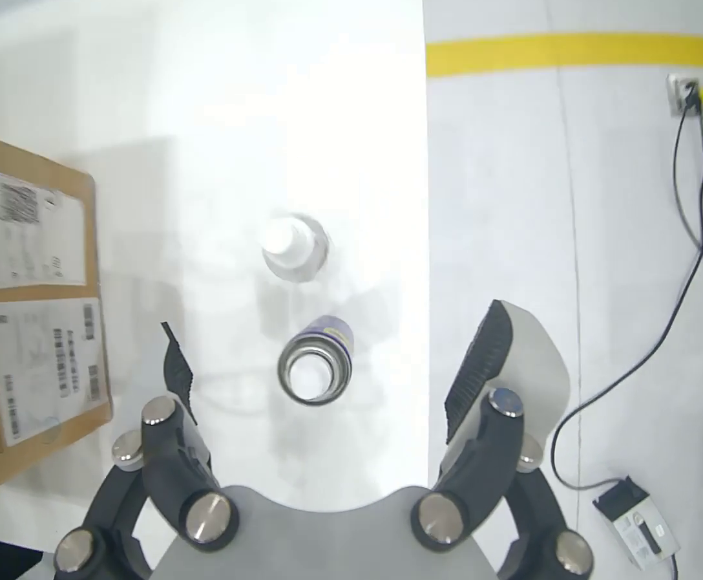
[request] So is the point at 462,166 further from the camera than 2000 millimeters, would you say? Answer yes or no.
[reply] no
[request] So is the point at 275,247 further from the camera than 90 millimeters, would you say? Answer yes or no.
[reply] yes
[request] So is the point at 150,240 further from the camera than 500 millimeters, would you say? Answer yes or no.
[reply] no
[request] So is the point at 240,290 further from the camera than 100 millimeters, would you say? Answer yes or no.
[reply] yes
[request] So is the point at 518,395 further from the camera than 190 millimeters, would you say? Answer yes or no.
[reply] no
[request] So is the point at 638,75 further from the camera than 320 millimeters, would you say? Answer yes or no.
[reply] yes
